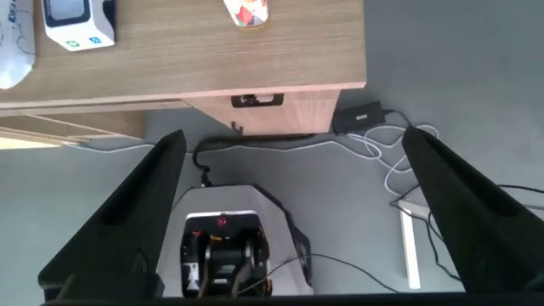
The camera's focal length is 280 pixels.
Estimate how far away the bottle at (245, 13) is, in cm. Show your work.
Physical size ≈ 6.2 cm
Endpoints: (230, 13), (268, 13)
Size in pixels = 268 - 230 = 38 px
Distance = focal length × physical size / size in pixels = 280 × 6.2 / 38 = 45.7 cm
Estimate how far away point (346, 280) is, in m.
1.103
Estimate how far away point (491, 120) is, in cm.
107.7
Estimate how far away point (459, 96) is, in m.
1.104
